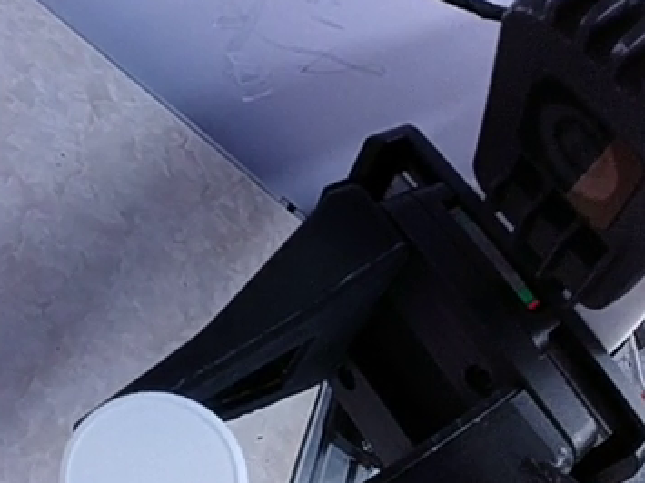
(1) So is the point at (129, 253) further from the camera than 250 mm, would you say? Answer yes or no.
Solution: yes
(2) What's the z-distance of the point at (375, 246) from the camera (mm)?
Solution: approximately 154 mm
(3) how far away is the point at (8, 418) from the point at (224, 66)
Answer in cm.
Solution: approximately 46.9 cm
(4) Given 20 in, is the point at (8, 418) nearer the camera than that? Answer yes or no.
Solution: yes
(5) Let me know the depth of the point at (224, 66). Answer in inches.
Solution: approximately 26.3 in
